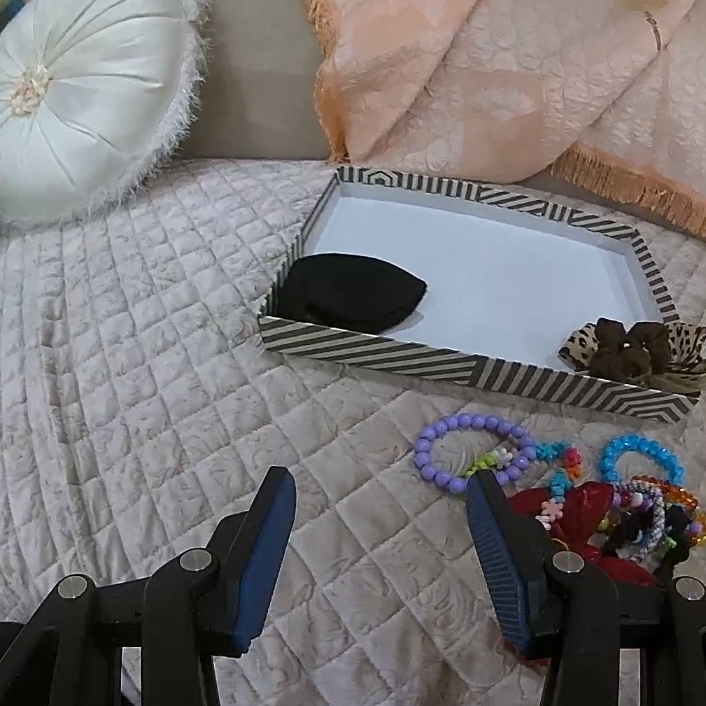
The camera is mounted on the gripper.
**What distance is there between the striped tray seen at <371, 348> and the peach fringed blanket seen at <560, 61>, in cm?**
40.2 centimetres

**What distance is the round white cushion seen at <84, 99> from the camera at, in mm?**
321 millimetres

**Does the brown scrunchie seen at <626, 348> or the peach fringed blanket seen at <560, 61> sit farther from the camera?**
The peach fringed blanket

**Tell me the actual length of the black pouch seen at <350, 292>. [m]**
0.099 metres

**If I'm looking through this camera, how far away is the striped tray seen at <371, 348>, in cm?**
27.8 centimetres

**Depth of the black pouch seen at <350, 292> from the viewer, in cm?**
29.1 centimetres

